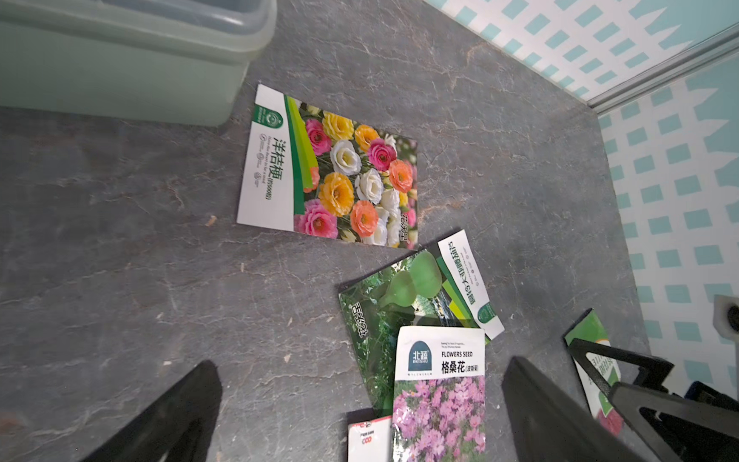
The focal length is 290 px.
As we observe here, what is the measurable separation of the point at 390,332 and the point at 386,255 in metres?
0.07

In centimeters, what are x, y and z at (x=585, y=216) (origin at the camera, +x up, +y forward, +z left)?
(2.4, 51.3, -37.6)

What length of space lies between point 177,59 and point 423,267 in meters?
0.25

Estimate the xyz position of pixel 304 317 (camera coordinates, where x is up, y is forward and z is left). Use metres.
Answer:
(-0.064, 0.230, 0.053)

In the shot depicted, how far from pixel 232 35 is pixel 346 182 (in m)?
0.16

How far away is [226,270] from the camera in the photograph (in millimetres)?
207

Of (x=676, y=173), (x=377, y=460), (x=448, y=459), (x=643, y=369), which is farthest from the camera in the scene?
(x=676, y=173)

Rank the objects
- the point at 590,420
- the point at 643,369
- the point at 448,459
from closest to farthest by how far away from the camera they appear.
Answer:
the point at 590,420
the point at 448,459
the point at 643,369

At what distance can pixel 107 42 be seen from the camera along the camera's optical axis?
0.11m

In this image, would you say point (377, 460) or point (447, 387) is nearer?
point (377, 460)

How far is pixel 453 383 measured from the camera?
291 mm

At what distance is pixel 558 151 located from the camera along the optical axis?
0.51m

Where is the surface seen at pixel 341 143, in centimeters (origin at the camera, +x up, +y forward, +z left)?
(8.1, 27.9, 2.8)

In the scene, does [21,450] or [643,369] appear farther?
[643,369]

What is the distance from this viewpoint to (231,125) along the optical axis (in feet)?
0.74

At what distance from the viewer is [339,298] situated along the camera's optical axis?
9.80 inches

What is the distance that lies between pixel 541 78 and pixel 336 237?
0.53 m

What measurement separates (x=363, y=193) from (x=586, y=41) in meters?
0.56

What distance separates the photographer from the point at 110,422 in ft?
0.53

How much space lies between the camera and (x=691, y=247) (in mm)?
547

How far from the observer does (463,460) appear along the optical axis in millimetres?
282

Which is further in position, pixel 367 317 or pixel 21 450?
pixel 367 317

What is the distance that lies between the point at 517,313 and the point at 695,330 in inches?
17.03
